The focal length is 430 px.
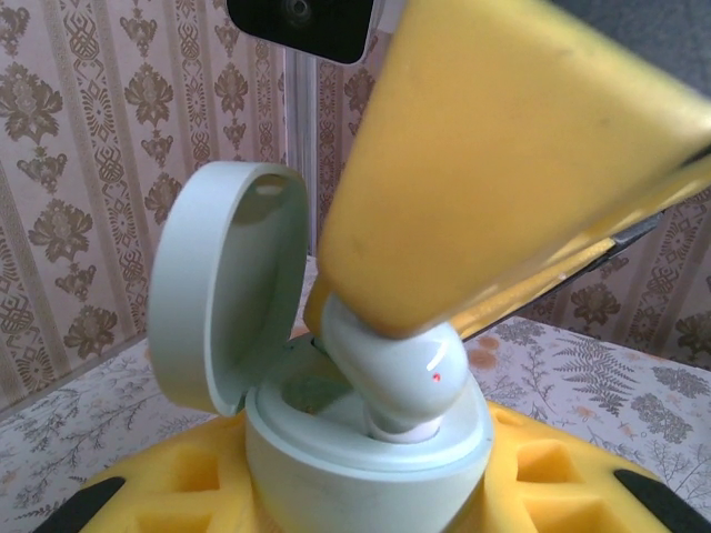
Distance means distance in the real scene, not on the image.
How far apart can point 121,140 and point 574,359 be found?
25.13 inches

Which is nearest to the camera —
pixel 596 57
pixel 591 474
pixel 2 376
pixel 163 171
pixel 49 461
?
pixel 596 57

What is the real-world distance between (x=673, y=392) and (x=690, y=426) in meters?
0.06

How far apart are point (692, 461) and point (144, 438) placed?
1.800 ft

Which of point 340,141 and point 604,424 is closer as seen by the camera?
point 604,424

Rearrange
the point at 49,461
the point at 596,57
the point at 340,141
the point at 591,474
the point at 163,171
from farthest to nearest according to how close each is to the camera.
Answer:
the point at 340,141 > the point at 163,171 > the point at 49,461 > the point at 591,474 > the point at 596,57

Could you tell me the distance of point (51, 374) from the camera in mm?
514

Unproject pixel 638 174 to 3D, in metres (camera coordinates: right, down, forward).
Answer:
(0.023, -0.008, 0.036)

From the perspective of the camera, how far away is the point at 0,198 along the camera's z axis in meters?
0.43

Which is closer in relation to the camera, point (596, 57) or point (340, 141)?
point (596, 57)

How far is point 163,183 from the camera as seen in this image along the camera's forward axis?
1.930 ft

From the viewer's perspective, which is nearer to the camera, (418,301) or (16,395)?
(418,301)

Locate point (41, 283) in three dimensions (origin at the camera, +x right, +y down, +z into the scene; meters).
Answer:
(-0.356, 0.019, 0.480)

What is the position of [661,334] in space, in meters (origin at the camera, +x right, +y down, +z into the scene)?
(0.443, 0.099, 0.628)

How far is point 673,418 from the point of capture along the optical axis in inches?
18.95

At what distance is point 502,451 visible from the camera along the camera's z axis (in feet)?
0.21

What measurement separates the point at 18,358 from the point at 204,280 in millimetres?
569

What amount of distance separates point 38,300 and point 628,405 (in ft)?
2.24

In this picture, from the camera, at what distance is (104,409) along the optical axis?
46.0 cm

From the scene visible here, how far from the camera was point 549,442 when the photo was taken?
6.8 cm

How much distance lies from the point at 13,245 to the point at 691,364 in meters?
0.88

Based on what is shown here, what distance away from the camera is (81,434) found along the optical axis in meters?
0.43

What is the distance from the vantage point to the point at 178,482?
6.5 centimetres
